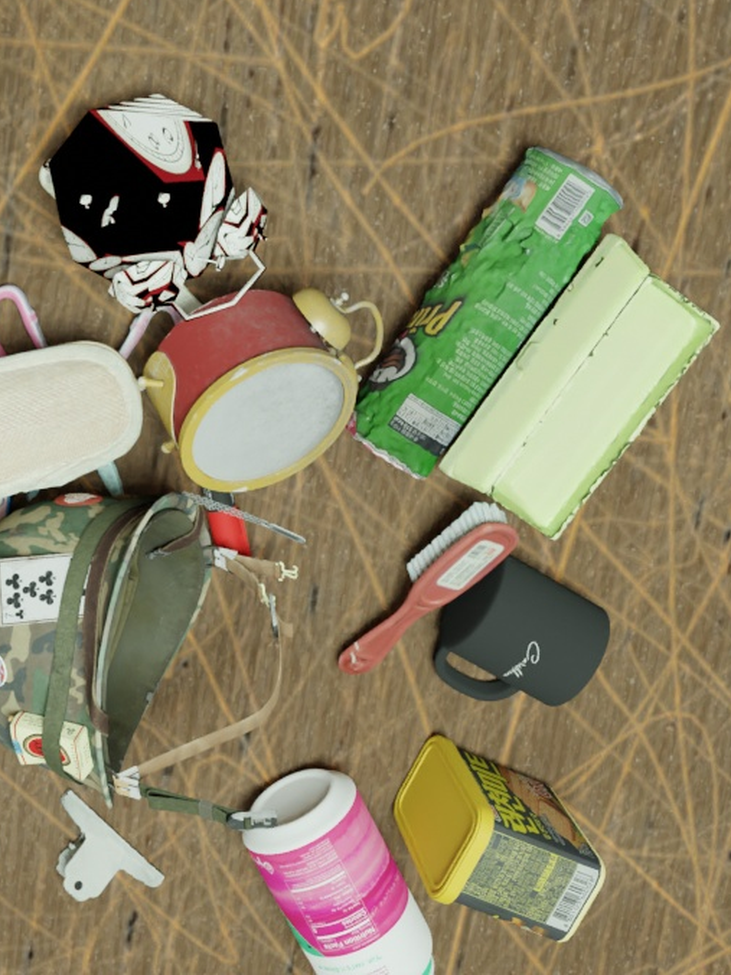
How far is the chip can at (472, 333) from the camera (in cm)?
86.3
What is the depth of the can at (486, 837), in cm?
92.4
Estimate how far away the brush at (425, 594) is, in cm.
91.4
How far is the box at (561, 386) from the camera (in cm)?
88.8
